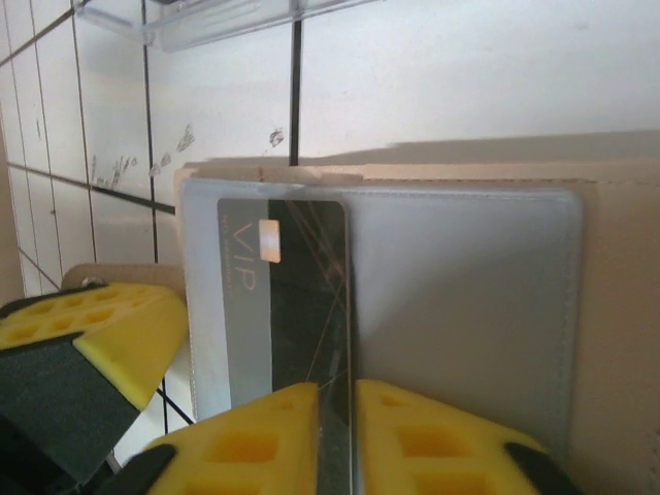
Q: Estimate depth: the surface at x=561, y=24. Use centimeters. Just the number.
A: 6.4
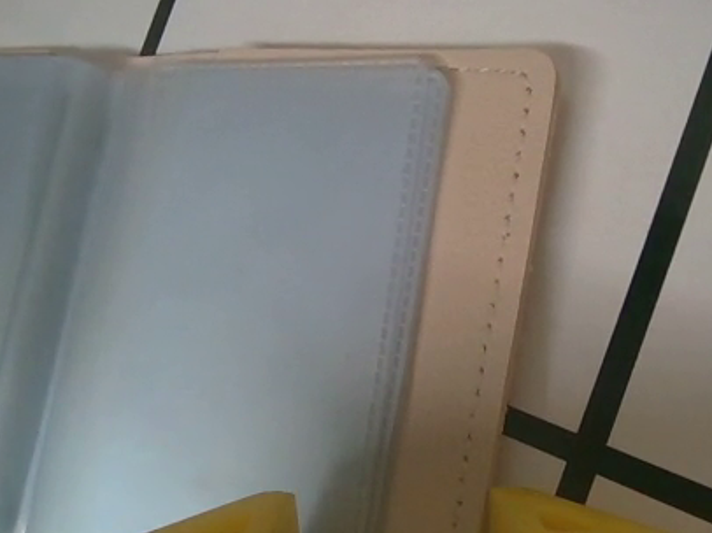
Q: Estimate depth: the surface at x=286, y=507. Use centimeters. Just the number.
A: 8.5
